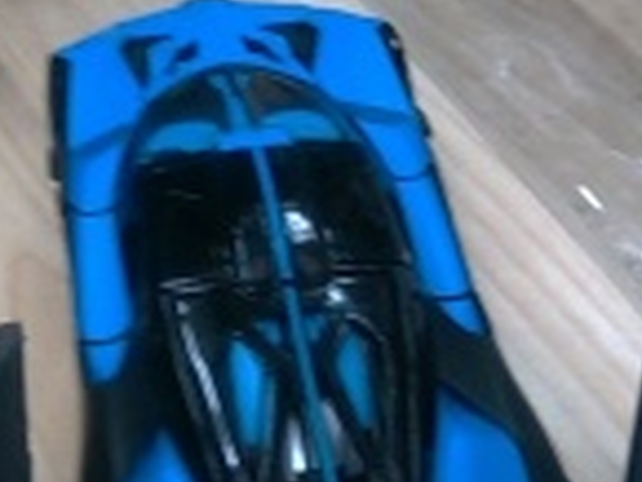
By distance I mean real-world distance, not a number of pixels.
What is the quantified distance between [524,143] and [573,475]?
0.076m

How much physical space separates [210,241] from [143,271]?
1.1cm

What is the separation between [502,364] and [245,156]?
0.051 meters

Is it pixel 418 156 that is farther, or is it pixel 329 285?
pixel 418 156

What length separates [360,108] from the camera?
0.170m

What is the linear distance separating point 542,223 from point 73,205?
9.1 cm

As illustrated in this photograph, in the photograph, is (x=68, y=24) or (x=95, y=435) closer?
(x=95, y=435)

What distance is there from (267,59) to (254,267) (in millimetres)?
52

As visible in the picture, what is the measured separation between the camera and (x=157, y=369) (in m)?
0.132

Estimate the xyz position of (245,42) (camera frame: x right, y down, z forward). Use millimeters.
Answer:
(-15, -37, 184)

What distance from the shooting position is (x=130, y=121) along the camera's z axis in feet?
0.549

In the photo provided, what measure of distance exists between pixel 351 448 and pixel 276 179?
0.047m

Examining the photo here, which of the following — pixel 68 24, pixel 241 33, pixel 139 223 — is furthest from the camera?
pixel 68 24

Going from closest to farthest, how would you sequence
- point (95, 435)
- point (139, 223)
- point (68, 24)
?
point (95, 435)
point (139, 223)
point (68, 24)

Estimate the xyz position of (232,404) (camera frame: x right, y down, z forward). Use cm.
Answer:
(-1.2, 2.2, 12.8)

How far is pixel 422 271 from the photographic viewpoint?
147 millimetres

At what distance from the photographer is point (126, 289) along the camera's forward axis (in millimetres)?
142

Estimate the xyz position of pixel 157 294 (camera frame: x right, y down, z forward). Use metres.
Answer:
(-0.024, 0.008, 0.140)

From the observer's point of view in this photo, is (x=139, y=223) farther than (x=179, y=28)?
No

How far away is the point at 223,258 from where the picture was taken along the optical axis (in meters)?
0.143

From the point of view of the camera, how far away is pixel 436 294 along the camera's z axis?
0.475ft

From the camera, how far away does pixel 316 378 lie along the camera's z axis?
0.428 ft

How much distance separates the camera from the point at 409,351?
13.6cm
